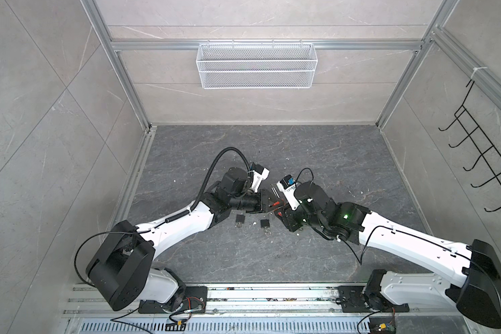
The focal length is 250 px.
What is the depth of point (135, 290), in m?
0.44
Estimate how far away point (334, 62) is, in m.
1.01
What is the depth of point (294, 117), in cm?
124.4
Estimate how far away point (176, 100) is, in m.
1.15
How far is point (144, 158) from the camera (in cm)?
112.5
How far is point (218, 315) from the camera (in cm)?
72.8
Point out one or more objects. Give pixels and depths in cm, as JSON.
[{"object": "white wire mesh basket", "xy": [221, 69], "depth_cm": 102.3}, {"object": "aluminium front rail", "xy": [220, 300], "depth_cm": 76.2}]
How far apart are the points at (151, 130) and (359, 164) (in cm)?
101.2
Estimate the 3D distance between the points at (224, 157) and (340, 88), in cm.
61.0
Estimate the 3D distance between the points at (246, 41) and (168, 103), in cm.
49.1
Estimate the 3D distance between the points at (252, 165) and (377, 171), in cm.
61.9
